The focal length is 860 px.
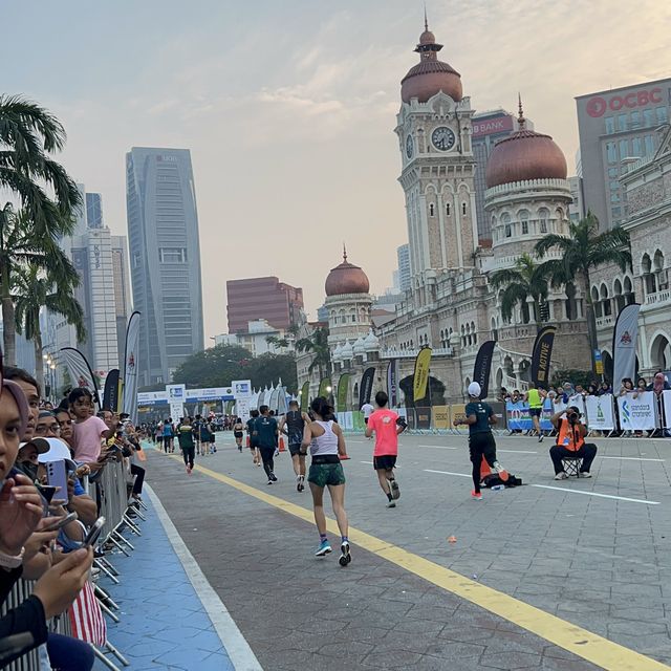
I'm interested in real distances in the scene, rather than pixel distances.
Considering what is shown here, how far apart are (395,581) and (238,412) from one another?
7022 cm

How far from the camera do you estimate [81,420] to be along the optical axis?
882 centimetres

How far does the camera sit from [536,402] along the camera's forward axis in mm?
28203

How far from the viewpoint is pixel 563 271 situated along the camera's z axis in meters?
44.9

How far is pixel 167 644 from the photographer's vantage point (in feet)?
19.5

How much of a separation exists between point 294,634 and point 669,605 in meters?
2.61

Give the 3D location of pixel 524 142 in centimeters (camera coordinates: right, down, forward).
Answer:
(1416, -1448, 6412)

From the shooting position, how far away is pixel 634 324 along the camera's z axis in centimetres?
2586

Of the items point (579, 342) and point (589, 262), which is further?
point (579, 342)

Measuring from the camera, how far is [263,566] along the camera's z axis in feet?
27.6

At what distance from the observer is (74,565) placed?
8.27ft

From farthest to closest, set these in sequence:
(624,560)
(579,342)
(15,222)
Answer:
(579,342), (15,222), (624,560)

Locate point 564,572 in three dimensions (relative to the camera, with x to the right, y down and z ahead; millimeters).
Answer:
(1912, 1982, 7152)

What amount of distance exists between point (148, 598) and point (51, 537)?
5.02 meters

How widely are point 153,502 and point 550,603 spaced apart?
1116 cm

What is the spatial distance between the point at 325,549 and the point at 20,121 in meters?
13.1

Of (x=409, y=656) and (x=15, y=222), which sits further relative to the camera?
(x=15, y=222)

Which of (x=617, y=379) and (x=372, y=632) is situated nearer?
(x=372, y=632)

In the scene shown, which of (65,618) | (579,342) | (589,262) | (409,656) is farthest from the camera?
(579,342)

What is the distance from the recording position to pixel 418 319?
7925 centimetres

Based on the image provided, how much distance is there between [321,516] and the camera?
8.73 metres

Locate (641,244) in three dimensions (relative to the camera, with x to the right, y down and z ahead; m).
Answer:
(14.59, -4.33, 40.91)

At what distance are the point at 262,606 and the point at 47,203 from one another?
14091 mm
